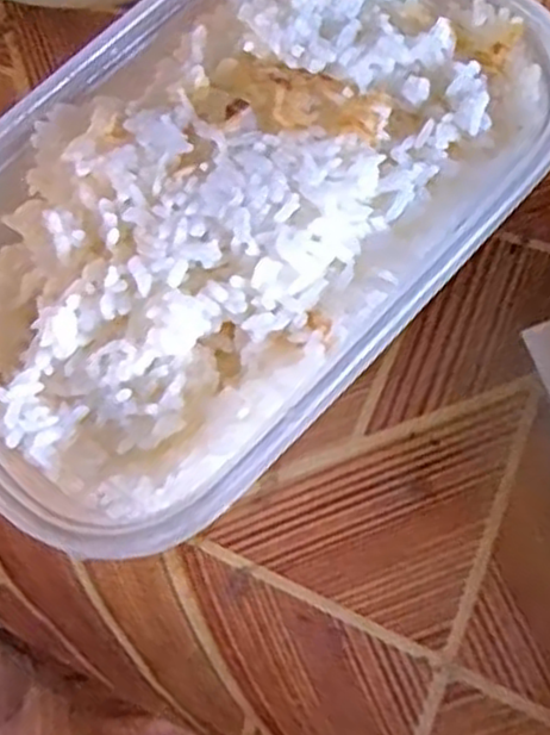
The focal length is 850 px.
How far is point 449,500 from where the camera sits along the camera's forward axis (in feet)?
0.71

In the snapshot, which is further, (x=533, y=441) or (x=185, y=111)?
(x=533, y=441)

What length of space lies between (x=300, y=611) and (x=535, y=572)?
0.180 feet

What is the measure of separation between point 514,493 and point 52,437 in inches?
4.32

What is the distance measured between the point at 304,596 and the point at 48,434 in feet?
0.24

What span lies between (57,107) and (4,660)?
0.574 ft

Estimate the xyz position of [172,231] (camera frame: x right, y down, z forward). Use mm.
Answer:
(-23, -31, 189)

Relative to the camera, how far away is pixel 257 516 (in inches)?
8.64

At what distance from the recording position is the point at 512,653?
209 millimetres

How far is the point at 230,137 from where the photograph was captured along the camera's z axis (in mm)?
194

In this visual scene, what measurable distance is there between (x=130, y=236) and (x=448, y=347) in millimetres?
90

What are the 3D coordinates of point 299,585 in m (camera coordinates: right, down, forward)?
(0.005, 0.050, 0.216)

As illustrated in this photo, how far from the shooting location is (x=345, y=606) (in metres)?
0.21

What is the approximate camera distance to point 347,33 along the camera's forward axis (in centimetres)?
20.4

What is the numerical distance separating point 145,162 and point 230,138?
0.02 meters

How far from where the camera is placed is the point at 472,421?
22.2 centimetres

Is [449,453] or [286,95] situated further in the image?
[449,453]

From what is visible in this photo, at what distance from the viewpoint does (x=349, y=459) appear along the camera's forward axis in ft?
0.72

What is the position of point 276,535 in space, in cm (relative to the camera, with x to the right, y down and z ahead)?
(0.0, 3.9, 21.8)

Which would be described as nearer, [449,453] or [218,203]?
[218,203]

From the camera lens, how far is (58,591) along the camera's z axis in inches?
9.33
